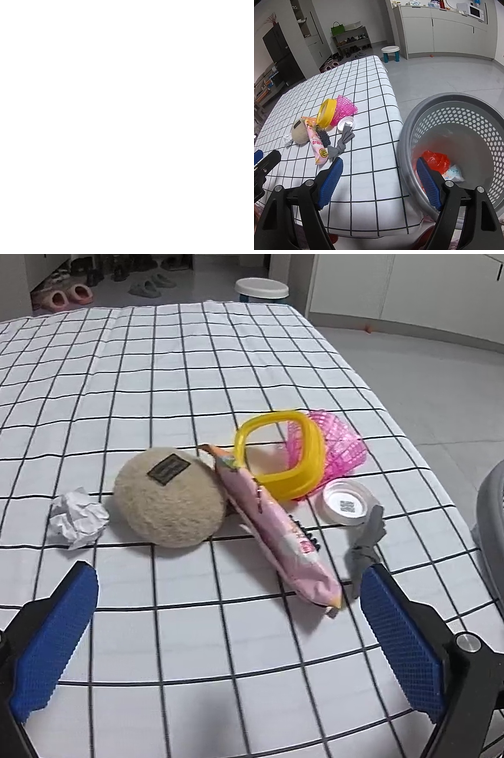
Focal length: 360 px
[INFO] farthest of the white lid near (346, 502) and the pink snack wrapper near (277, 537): white lid
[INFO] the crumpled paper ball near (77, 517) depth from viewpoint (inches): 8.3
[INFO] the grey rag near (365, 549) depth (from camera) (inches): 9.1
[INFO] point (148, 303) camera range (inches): 67.9
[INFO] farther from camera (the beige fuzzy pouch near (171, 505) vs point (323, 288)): point (323, 288)
